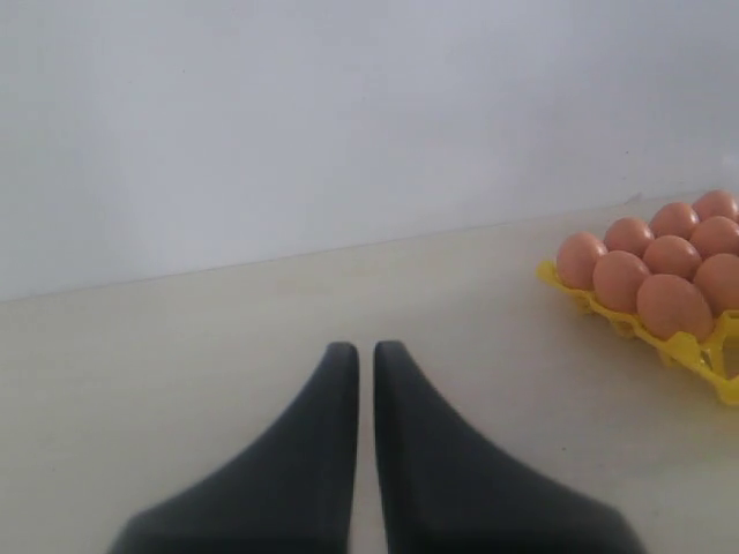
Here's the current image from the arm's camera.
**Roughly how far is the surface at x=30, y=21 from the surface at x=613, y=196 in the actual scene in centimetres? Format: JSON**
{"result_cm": 64.3}

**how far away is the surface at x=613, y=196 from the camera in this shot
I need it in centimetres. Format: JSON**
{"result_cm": 69.6}

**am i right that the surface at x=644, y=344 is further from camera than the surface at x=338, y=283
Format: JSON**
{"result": false}

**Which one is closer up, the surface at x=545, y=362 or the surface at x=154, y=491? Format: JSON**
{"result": "surface at x=154, y=491"}

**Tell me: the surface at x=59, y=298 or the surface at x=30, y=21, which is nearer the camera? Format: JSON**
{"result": "surface at x=30, y=21"}

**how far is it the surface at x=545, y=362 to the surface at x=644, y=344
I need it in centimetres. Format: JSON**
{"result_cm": 8.0}

